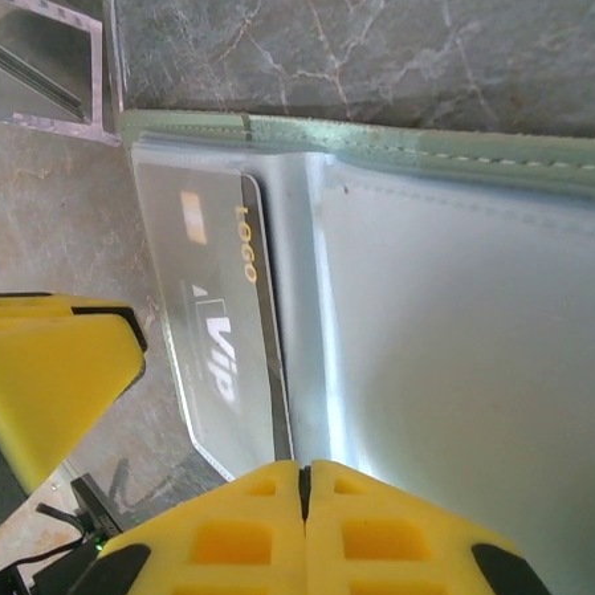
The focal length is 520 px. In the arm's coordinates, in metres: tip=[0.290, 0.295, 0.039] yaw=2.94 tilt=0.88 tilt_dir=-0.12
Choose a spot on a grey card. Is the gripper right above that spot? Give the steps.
Grey card: pixel (217, 337)
Spot straight below the gripper: (360, 452)
Gap right in the picture ≈ -0.042 m
Gap up in the picture ≈ 0.009 m
Picture right, in the arm's axes = (cos(yaw), sin(yaw)) = (cos(2.94), sin(2.94)) = (-0.980, 0.200)
Picture up, in the arm's axes = (-sin(yaw), cos(yaw)) = (-0.200, -0.980)
Move = gap right × picture right + gap up × picture up = -0.042 × (-0.980, 0.200) + 0.009 × (-0.200, -0.980) = (0.039, -0.017) m
New position = tip + move = (0.290, 0.295) + (0.039, -0.017) = (0.329, 0.278) m
Length of the move = √(0.039² + (-0.017)²) = 0.043 m
Lined up (within 0.02 m)? 0.043 ≥ 0.02, so no
